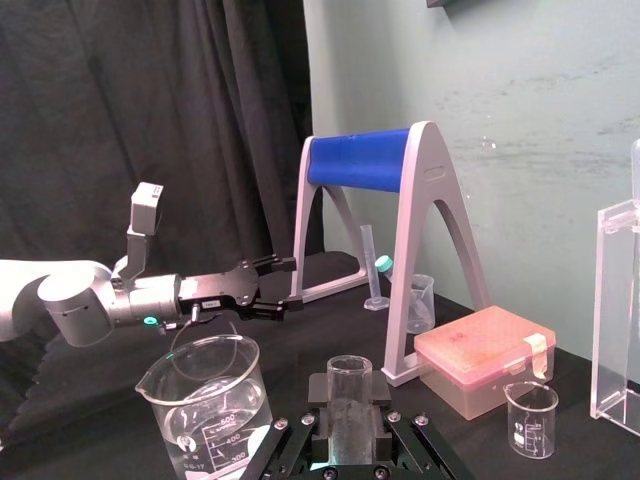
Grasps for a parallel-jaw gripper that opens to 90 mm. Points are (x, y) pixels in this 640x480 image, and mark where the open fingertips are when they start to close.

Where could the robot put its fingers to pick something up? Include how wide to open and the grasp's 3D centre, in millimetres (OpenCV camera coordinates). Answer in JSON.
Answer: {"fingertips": [[498, 437], [564, 412]], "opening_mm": 65, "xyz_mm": [175, 150, 328]}

